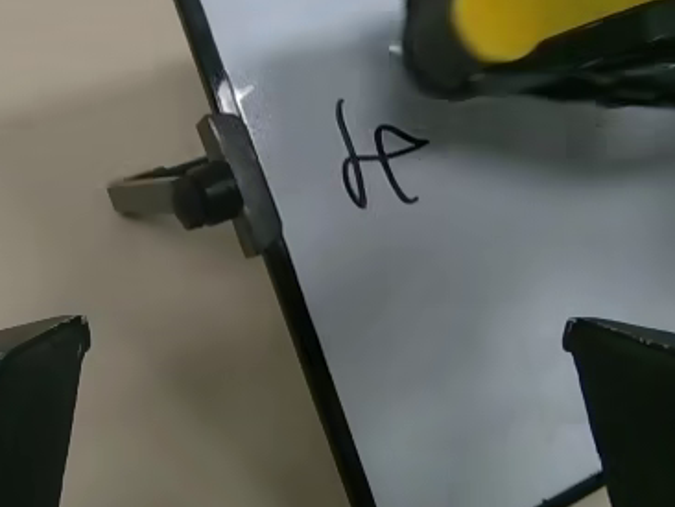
Query: Say the depth of the surface at (668, 423).
(A) 37 cm
(B) 4 cm
(C) 8 cm
(D) 17 cm
Result: C
Query: State how much farther from the camera the surface at (609, 93) is than the surface at (648, 474).
(A) 5 cm
(B) 7 cm
Result: A
Query: From the camera, how far is the surface at (393, 70)?
(A) 9 cm
(B) 16 cm
Result: B
